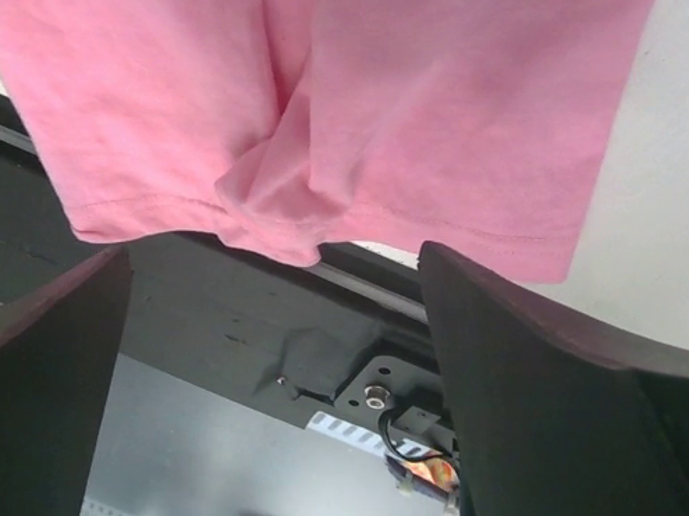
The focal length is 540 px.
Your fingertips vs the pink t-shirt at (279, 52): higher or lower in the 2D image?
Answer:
lower
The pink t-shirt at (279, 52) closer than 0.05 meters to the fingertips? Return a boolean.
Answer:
false
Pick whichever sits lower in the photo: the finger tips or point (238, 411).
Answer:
point (238, 411)
